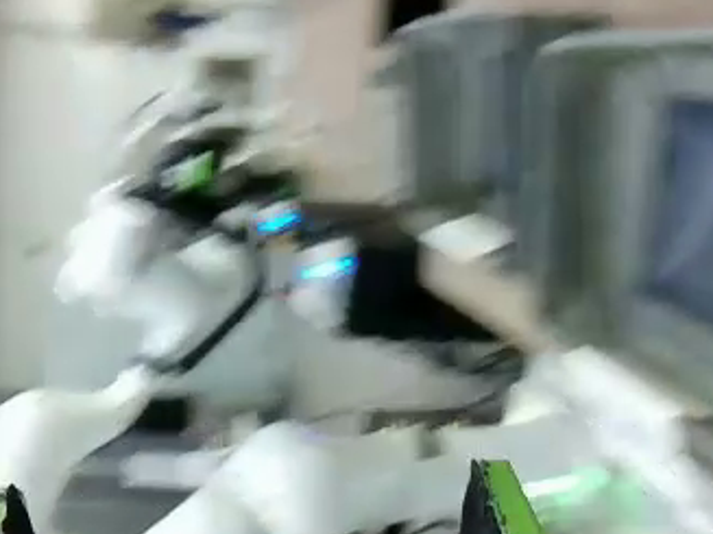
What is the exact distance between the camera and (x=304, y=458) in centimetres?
85.0

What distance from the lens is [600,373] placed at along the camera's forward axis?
0.531 metres

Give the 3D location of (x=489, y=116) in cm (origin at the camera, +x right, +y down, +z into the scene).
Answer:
(15.6, -17.3, 90.5)

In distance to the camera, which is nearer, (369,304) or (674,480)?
(674,480)

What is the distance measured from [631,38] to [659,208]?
167mm

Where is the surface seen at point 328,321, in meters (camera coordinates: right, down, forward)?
(-0.071, 0.139, 2.035)

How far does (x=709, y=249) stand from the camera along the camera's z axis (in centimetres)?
54.1

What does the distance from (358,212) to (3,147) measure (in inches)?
144.29

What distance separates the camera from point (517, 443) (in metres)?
0.945

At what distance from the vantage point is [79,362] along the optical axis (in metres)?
5.573

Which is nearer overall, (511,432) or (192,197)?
(192,197)

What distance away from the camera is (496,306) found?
0.863 metres

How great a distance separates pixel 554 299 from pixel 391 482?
0.358 m

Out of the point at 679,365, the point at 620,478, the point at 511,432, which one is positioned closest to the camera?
the point at 679,365

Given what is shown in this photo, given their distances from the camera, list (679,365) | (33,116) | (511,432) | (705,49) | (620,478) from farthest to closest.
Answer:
(33,116) > (511,432) > (620,478) > (679,365) > (705,49)

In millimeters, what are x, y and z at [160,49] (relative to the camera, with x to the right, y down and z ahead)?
(-1263, -1456, 5022)

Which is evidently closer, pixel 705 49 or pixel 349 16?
pixel 705 49

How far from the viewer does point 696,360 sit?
0.535 metres

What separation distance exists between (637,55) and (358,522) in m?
0.583

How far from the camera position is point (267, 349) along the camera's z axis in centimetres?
486.7

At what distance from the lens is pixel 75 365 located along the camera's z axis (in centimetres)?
557.8

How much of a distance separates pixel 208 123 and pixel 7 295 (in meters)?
5.043

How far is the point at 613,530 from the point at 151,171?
65.4 centimetres
